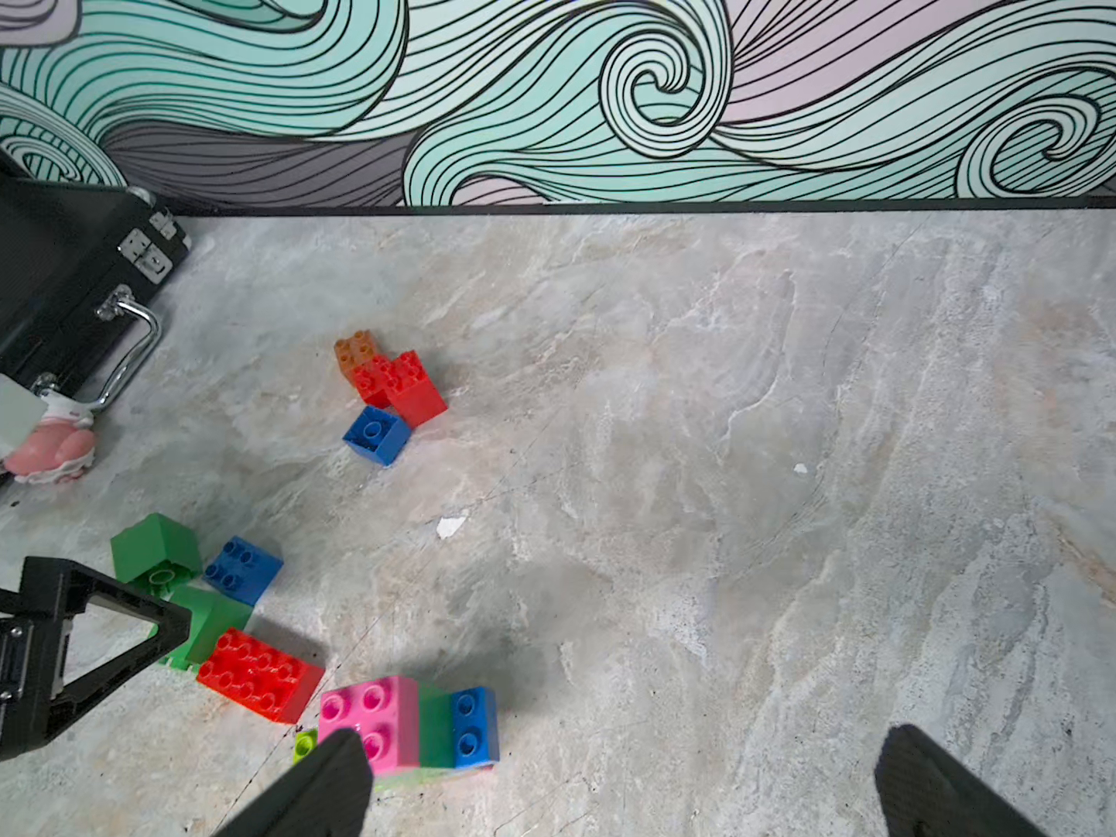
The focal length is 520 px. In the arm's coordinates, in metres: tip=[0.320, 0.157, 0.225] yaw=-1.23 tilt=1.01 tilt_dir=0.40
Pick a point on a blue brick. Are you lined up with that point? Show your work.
Blue brick: at (244, 569)
Where the gripper would land if lowered vertically: (648, 784)
Error right in the image ≈ -0.263 m
Error up in the image ≈ 0.110 m
Image right, in the arm's axes = (cos(yaw), sin(yaw)) = (cos(-1.23), sin(-1.23)) = (0.334, -0.942)
Image up, in the arm's axes = (-sin(yaw), cos(yaw)) = (0.942, 0.334)
Move = error right × image right + error up × image up = -0.263 × (0.334, -0.942) + 0.110 × (0.942, 0.334) = (0.016, 0.284) m
Target = tip + move = (0.320, 0.157) + (0.016, 0.284) = (0.336, 0.441) m
Distance to move = √(0.016² + 0.284²) = 0.284 m
Lined up (within 0.02 m)? 0.284 ≥ 0.02, so no
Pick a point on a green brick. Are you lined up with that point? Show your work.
Green brick: at (219, 614)
Where the gripper would land if lowered vertically: (648, 784)
Error right in the image ≈ -0.265 m
Error up in the image ≈ 0.081 m
Image right, in the arm's axes = (cos(yaw), sin(yaw)) = (cos(-1.23), sin(-1.23)) = (0.334, -0.942)
Image up, in the arm's axes = (-sin(yaw), cos(yaw)) = (0.942, 0.334)
Move = error right × image right + error up × image up = -0.265 × (0.334, -0.942) + 0.081 × (0.942, 0.334) = (-0.012, 0.277) m
Target = tip + move = (0.320, 0.157) + (-0.012, 0.277) = (0.308, 0.434) m
Distance to move = √((-0.012)² + 0.277²) = 0.277 m
Lined up (within 0.02 m)? 0.277 ≥ 0.02, so no
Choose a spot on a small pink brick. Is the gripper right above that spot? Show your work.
Small pink brick: at (374, 708)
Where the gripper would land if lowered vertically: (648, 784)
Error right in the image ≈ -0.107 m
Error up in the image ≈ 0.021 m
Image right, in the arm's axes = (cos(yaw), sin(yaw)) = (cos(-1.23), sin(-1.23)) = (0.334, -0.942)
Image up, in the arm's axes = (-sin(yaw), cos(yaw)) = (0.942, 0.334)
Move = error right × image right + error up × image up = -0.107 × (0.334, -0.942) + 0.021 × (0.942, 0.334) = (-0.016, 0.108) m
Target = tip + move = (0.320, 0.157) + (-0.016, 0.108) = (0.304, 0.265) m
Distance to move = √((-0.016)² + 0.108²) = 0.109 m
Lined up (within 0.02 m)? 0.109 ≥ 0.02, so no
